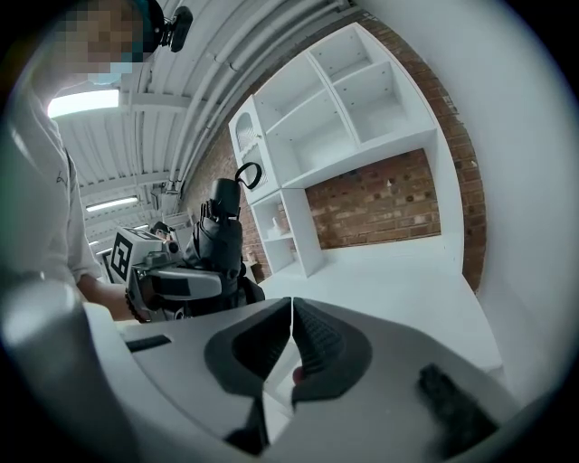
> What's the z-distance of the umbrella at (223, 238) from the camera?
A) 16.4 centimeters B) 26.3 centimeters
A)
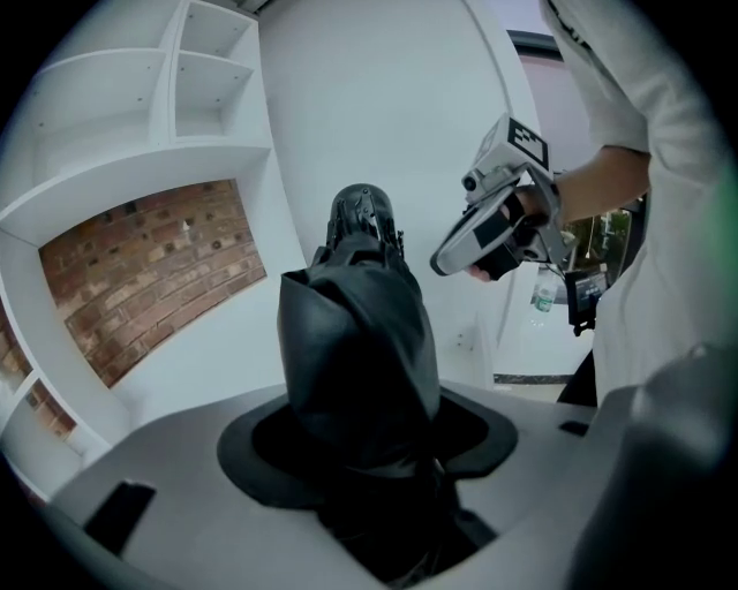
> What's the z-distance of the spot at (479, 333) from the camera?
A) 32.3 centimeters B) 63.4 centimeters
A)
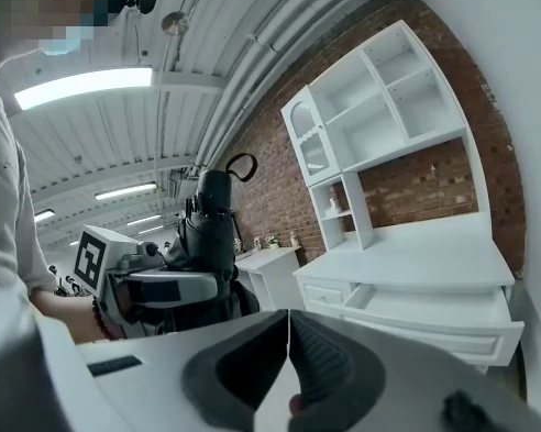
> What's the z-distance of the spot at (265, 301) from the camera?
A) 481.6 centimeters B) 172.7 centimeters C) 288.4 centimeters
B)
